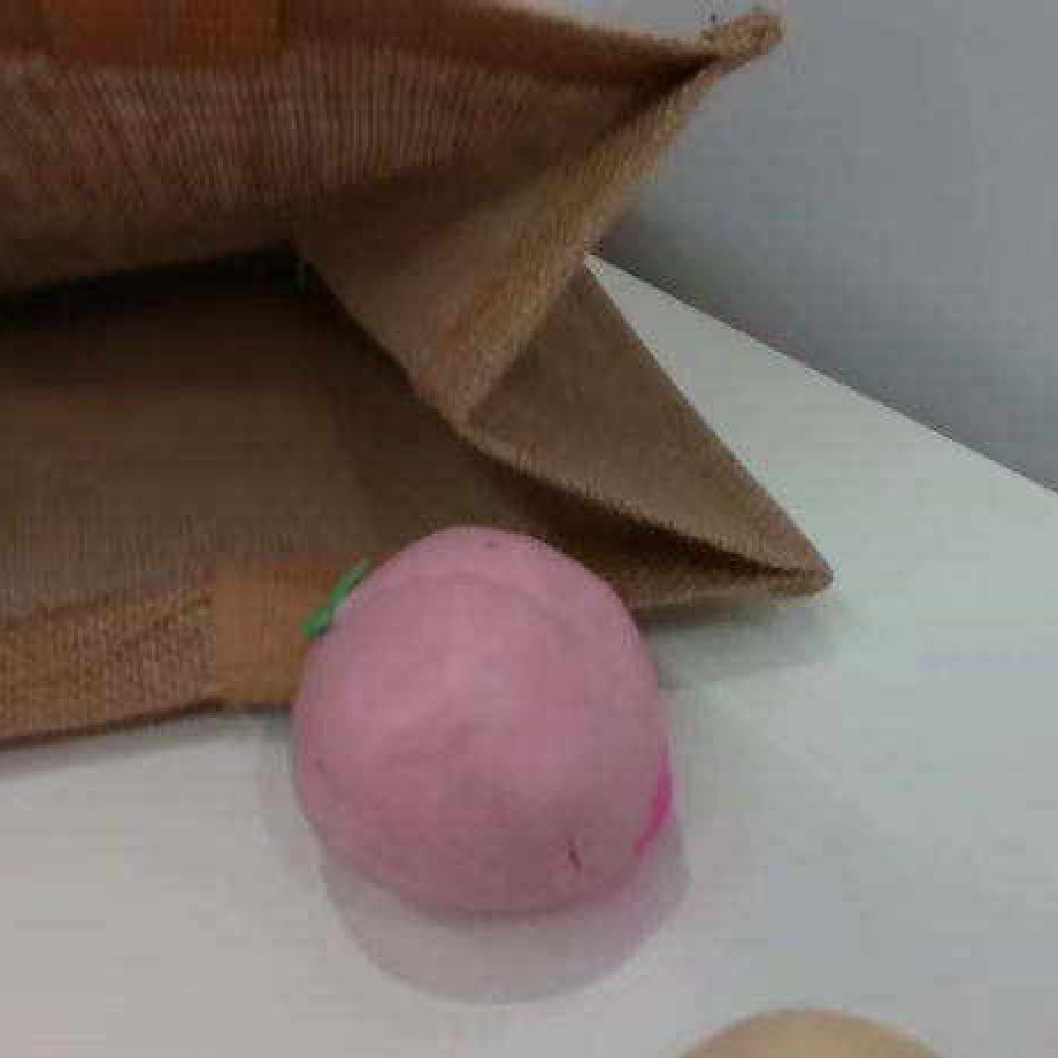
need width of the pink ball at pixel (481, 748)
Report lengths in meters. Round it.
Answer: Somewhere near 0.06 meters.
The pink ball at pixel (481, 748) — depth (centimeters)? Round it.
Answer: About 21 centimeters.
